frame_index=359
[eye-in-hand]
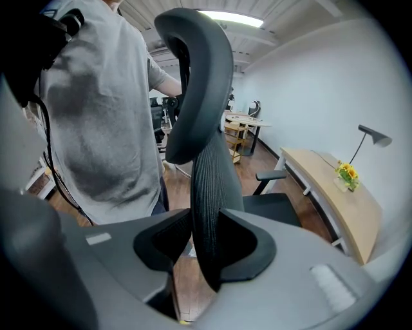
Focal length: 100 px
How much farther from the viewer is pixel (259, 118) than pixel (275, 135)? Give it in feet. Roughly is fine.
About 2 feet.
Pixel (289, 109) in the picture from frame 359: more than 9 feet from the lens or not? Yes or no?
No.
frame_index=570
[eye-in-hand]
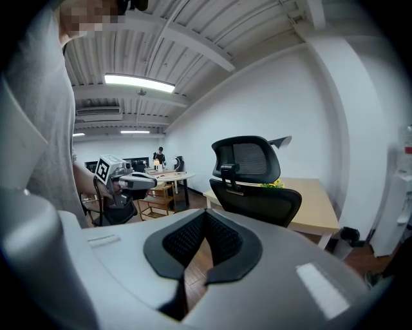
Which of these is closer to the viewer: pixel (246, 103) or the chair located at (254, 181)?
It looks like the chair located at (254, 181) is nearer.
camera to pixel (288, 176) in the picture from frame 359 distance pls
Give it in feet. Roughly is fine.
Its depth is about 5 feet.
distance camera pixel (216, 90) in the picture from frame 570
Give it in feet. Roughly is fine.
Somewhere near 6 feet.
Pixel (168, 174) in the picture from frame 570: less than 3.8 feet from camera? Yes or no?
No.
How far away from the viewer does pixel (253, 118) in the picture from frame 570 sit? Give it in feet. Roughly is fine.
The camera is 5 feet from pixel (253, 118) in the picture from frame 570.
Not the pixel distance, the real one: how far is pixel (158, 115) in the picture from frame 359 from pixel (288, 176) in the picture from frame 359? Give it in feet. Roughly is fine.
My estimate is 9 feet.
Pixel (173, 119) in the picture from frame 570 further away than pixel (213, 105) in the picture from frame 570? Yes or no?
Yes.
